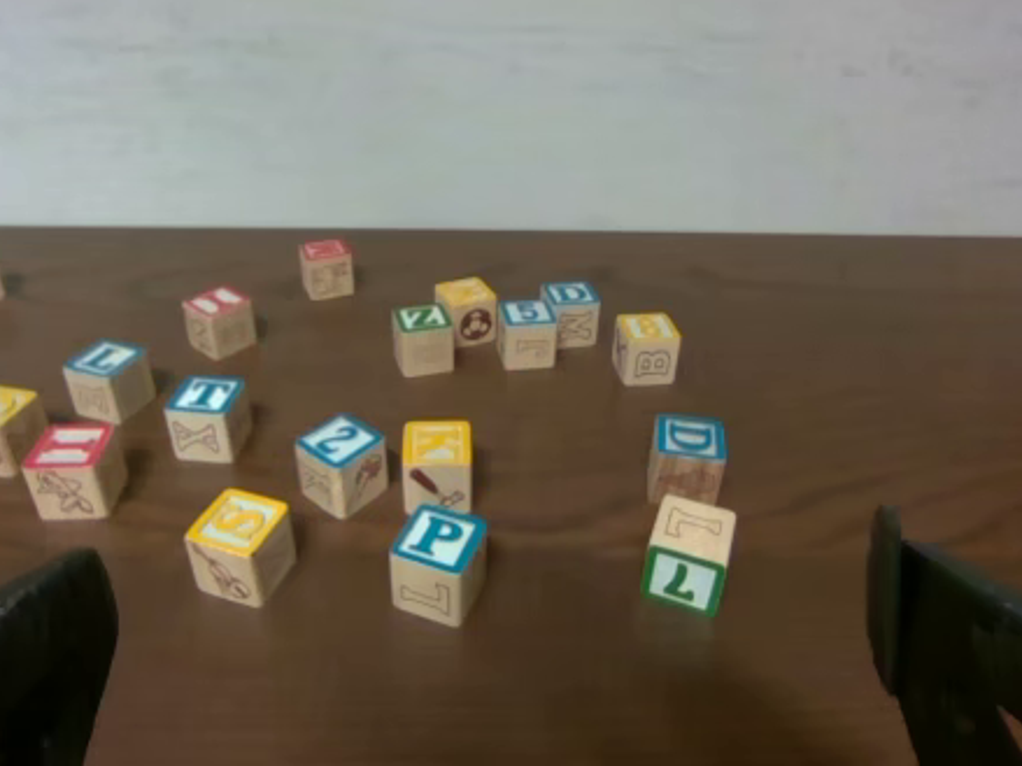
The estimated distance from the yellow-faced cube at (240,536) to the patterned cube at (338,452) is 0.058 m.
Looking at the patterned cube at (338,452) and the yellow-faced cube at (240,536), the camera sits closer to the yellow-faced cube.
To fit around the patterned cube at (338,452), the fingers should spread 0.045 m.
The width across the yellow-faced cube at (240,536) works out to 0.044 m.
